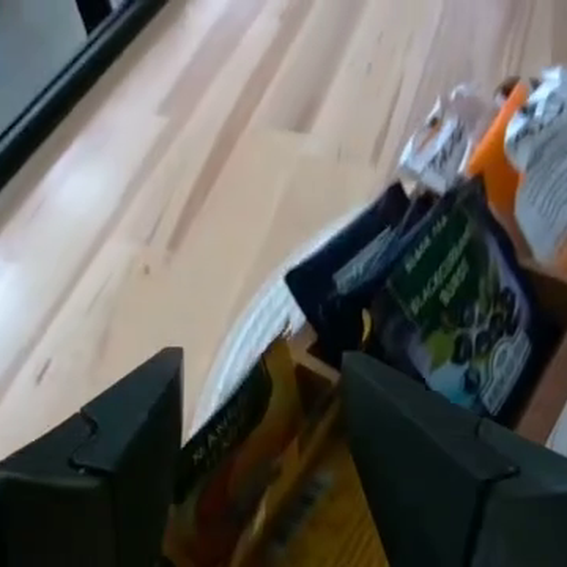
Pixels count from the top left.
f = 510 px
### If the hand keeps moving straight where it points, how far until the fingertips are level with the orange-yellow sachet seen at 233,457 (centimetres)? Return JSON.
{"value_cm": 2.7}

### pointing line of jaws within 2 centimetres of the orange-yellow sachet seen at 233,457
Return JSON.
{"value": false}

